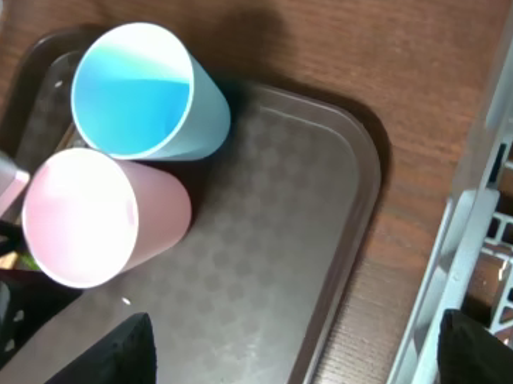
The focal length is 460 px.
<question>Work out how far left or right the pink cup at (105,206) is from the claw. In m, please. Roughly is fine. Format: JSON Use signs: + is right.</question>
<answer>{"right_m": -0.11}</answer>
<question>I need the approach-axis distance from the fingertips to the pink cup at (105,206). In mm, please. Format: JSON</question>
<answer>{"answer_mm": 163}</answer>
